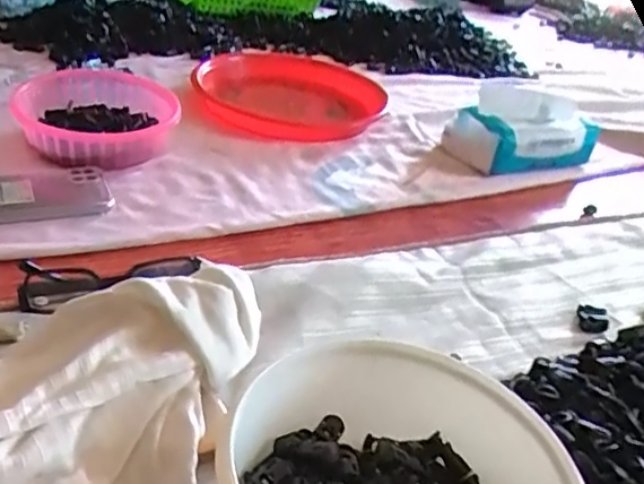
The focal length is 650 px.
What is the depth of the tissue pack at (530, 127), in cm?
75.7
